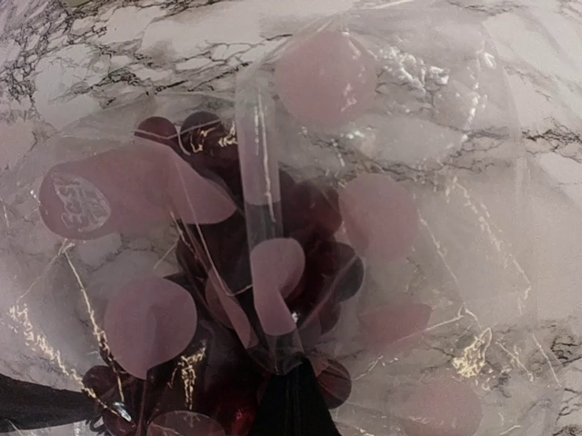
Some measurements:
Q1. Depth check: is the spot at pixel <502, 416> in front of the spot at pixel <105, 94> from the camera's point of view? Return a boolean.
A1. True

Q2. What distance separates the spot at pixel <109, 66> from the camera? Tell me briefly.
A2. Somewhere near 18.7 cm.

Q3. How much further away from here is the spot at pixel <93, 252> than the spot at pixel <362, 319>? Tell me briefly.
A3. Looks like 3.9 cm.

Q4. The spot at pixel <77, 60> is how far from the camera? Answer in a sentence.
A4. The camera is 19.8 cm from the spot at pixel <77, 60>.

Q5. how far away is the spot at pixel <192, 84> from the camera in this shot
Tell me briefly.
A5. 16.8 cm.

